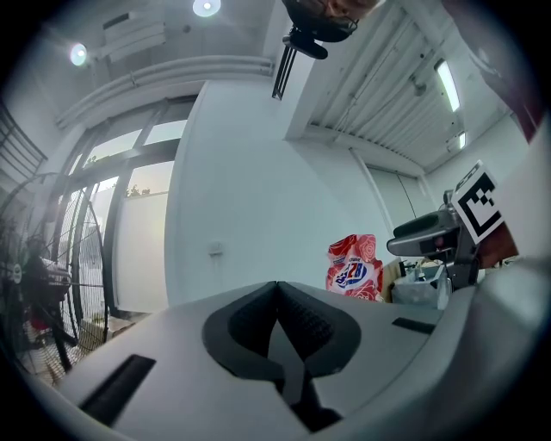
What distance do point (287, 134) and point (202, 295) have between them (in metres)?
1.804

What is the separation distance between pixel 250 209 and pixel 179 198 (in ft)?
1.950

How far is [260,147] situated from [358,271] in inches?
55.80

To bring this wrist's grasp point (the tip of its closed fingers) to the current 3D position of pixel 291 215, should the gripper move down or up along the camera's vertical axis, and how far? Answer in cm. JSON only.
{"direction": "up", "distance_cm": 8.6}

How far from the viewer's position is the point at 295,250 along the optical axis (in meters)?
1.018

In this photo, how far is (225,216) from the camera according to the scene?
3.178 feet

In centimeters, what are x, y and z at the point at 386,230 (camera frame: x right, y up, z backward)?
(147.8, -14.6, -144.2)

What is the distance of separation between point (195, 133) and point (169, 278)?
1462mm

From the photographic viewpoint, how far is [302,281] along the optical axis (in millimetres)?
942

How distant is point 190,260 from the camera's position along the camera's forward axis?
797mm

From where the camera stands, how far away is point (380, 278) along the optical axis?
0.286 metres

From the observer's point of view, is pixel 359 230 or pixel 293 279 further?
pixel 359 230

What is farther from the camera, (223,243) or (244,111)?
(244,111)

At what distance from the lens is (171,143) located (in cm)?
136.5

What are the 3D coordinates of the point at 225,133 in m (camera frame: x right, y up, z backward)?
(-0.566, 0.986, -1.276)

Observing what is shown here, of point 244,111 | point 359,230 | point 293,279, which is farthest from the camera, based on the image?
point 244,111

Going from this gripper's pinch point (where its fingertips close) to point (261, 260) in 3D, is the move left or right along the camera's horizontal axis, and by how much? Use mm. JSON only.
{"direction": "left", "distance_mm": 114}

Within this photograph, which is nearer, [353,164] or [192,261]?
[192,261]

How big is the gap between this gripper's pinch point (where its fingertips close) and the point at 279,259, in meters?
0.886

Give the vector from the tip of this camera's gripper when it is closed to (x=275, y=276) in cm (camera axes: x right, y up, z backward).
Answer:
(-0.7, -36.1, -80.1)

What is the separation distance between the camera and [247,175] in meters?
1.147

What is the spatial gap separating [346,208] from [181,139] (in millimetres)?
1967

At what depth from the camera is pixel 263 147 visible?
4.332 feet

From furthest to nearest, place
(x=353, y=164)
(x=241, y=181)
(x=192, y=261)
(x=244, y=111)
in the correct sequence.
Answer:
(x=353, y=164), (x=244, y=111), (x=241, y=181), (x=192, y=261)

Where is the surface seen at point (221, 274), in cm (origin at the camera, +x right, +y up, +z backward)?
(-37.2, -37.8, -82.3)

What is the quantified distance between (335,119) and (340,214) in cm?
150.0

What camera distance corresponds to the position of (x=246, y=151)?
4.088ft
